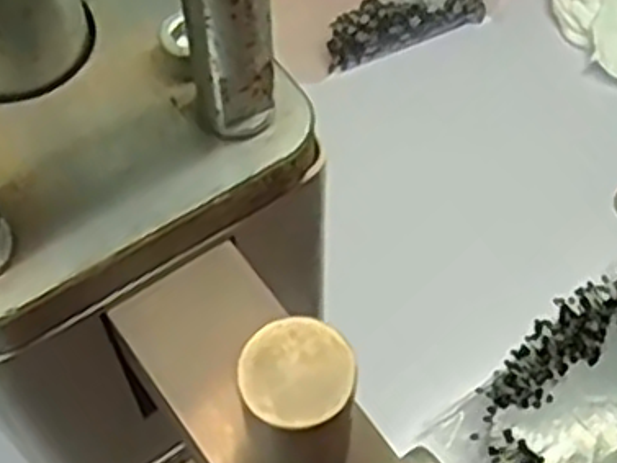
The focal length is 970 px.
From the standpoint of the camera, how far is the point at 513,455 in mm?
299

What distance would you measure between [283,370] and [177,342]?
0.131 feet

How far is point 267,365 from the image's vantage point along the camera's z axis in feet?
0.368

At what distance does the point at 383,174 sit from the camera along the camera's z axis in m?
0.498

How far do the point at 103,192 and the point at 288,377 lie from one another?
0.050 metres

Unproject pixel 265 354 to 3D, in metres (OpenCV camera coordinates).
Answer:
(-0.005, 0.014, 0.113)

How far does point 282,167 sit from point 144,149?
0.021 m

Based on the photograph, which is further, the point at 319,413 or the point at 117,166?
the point at 117,166

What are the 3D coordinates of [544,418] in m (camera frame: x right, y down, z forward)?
(0.075, 0.060, 0.306)

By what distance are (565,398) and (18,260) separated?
215 mm

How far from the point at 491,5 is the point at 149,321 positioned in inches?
11.94

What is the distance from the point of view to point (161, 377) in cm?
14.5

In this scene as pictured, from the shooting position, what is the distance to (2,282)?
0.138 m

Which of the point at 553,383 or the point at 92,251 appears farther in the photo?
the point at 553,383

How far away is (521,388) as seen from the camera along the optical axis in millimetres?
310

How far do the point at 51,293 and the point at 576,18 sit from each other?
32.2 centimetres

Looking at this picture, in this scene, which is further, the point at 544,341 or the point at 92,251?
the point at 544,341

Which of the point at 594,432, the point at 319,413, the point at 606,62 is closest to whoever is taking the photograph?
the point at 319,413

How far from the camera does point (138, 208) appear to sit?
0.145 m

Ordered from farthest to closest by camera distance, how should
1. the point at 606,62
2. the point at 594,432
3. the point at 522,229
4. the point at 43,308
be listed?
the point at 522,229 → the point at 606,62 → the point at 594,432 → the point at 43,308

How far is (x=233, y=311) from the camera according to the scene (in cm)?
15.1

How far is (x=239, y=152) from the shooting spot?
5.85 inches

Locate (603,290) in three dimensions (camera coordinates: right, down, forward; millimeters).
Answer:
(101, 20, 326)
